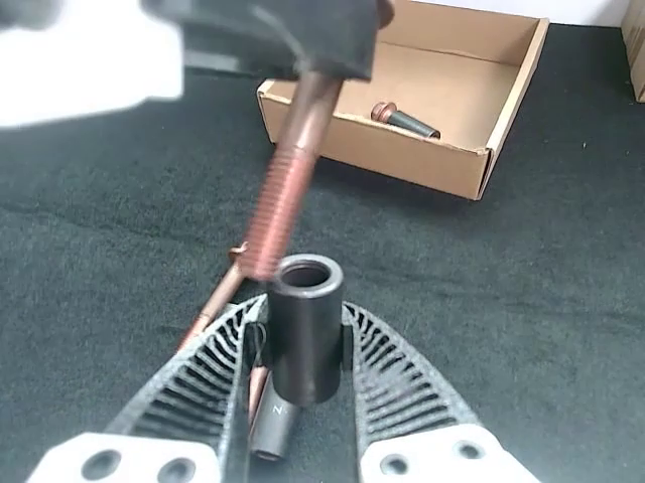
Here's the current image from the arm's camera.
From where this photo was taken, how far away is the sleeve at (306, 331) (millimetres)? Just the number. -> 117
Tell me the distance from the viewpoint to the spot at (545, 48). (Unit: millimetres) Just the number. -> 377
Length of the straight line joining the sleeve at (306, 331) and the spot at (67, 219) (millimetres)? Just the number. -> 272
